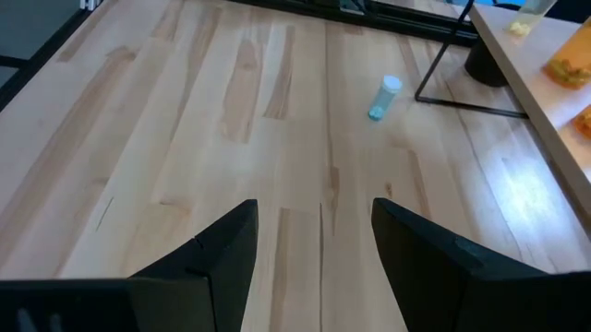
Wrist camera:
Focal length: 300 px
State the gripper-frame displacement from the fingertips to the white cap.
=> right 11.2 cm, up 1.9 cm and forward 29.5 cm
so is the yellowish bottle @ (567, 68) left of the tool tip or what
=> no
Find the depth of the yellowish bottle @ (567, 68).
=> approx. 27.1 cm
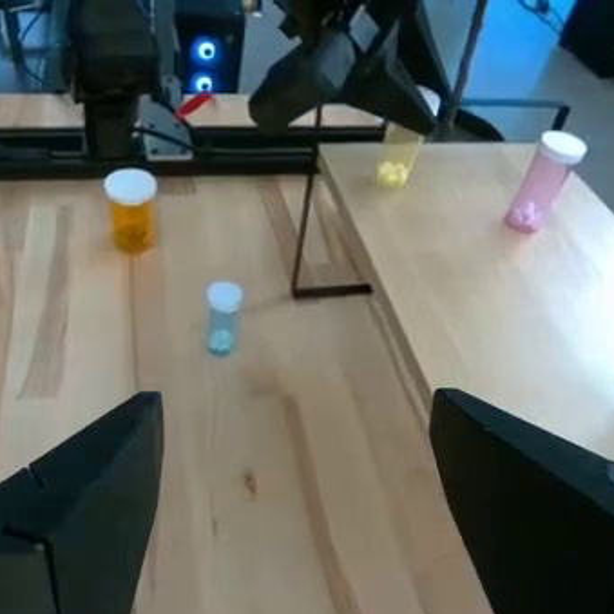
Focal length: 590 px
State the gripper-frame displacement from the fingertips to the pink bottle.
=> right 17.3 cm, up 3.1 cm and forward 26.9 cm
